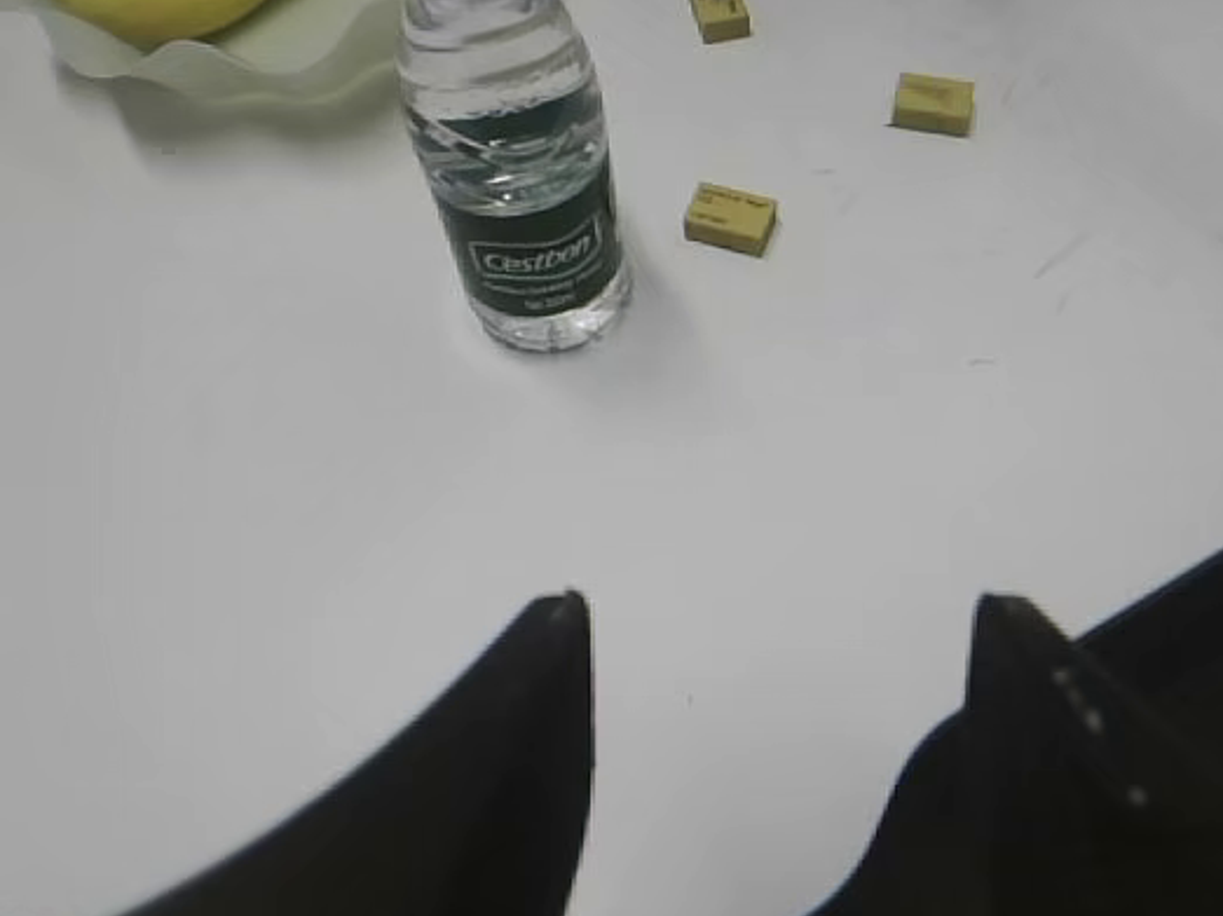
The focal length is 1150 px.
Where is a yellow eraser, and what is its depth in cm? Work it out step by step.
Pixel: (736, 221)
Edges: (690, 208), (772, 229)
Size in the image = √((772 - 690)² + (229 - 208)²) = 85 px
True size ≈ 3.3 cm
Depth = focal length · true size / size in the image = 1150 · 3.3 / 85 = 44.6 cm
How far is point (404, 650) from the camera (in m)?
0.354
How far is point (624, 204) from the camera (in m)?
0.454
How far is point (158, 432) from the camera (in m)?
0.397
